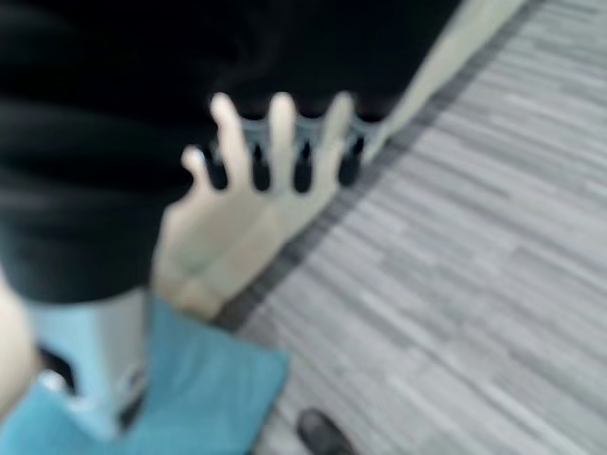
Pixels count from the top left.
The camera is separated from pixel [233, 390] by 510 millimeters.
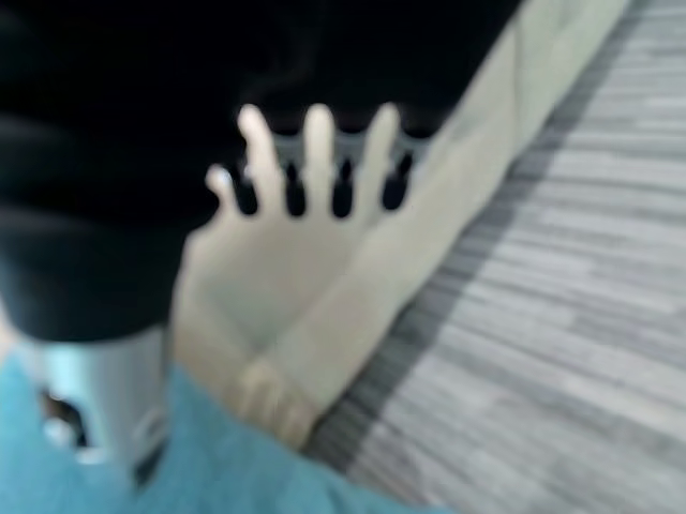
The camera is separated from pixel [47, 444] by 155 millimeters.
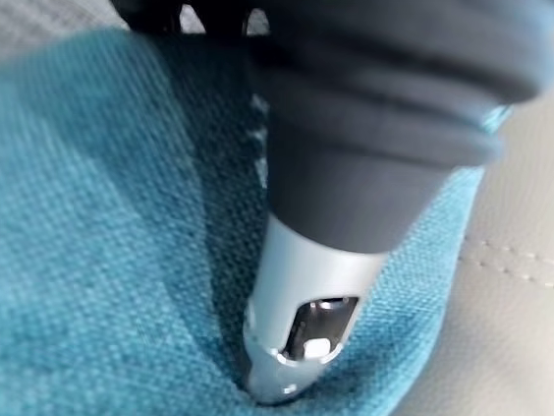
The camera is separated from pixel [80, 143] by 103 millimeters.
